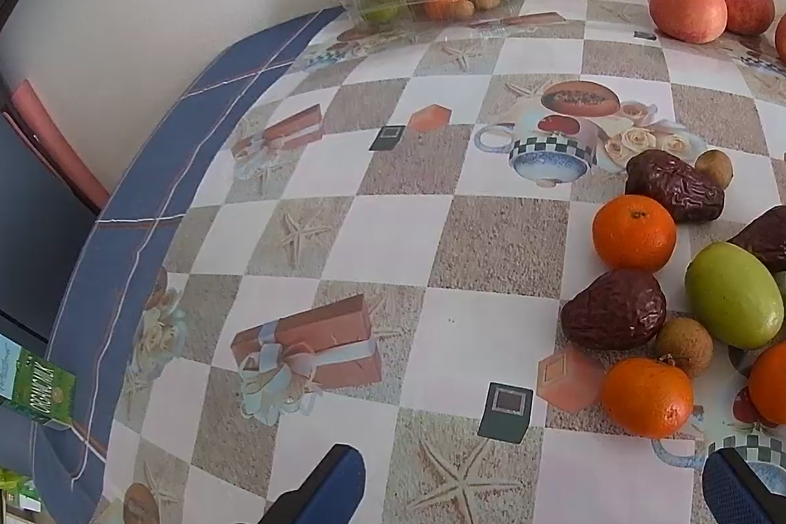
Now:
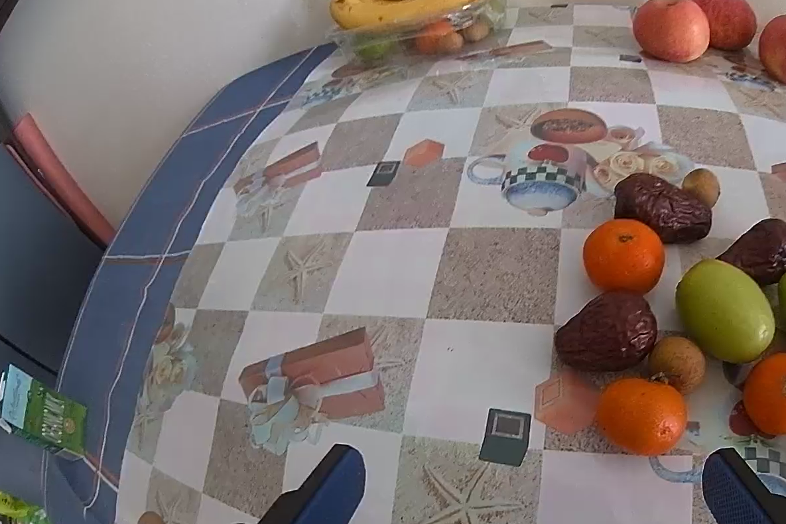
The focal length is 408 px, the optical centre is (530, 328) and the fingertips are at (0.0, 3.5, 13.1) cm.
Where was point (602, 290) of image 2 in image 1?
[611, 266]
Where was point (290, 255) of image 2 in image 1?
[288, 218]
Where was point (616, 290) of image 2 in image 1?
[626, 267]
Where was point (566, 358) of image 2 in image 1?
[572, 334]
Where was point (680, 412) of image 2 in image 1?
[688, 396]
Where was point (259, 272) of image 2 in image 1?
[255, 236]
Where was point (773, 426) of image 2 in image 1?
[776, 415]
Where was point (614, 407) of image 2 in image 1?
[620, 388]
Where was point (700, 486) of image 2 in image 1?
[701, 473]
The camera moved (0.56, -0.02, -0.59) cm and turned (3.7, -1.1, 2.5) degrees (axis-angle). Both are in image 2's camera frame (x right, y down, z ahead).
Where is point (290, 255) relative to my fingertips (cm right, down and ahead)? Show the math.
Match in image 1: (288, 218)
Lens distortion: too large to triangulate
Estimated depth ~ 24.0 cm
Right of the camera ~ -16.3 cm
Down from the camera ~ -5.0 cm
Offset = (right, down, depth) - fingertips = (-16.3, -5.0, 24.0) - (0.0, 3.5, 13.1) = (-16.3, -8.5, 10.9) cm
Between the fingers? no
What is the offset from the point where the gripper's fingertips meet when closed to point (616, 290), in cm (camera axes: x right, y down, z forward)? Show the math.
Match in image 1: (626, 267)
Lens distortion: too large to triangulate
Estimated depth ~ 18.3 cm
Right of the camera = (x - centre x) * depth / focal length = (616 - 530) * 18.3 / 408 = 3.9 cm
Down from the camera = (y - centre y) * depth / focal length = (290 - 328) * 18.3 / 408 = -1.7 cm
Offset = (right, down, depth) - fingertips = (3.9, -1.7, 18.3) - (0.0, 3.5, 13.1) = (3.9, -5.2, 5.2) cm
Between the fingers? no
